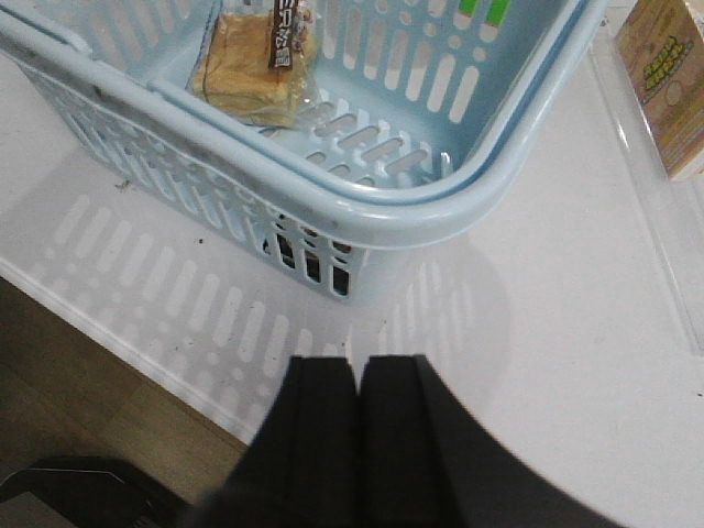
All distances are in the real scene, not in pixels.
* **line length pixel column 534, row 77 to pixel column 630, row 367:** 23.7 centimetres
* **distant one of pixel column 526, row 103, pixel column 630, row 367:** pixel column 630, row 367
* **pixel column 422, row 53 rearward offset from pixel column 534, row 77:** 16.2 centimetres
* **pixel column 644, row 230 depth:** 42.2 centimetres
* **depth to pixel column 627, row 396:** 36.3 centimetres
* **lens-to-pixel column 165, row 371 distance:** 34.9 centimetres
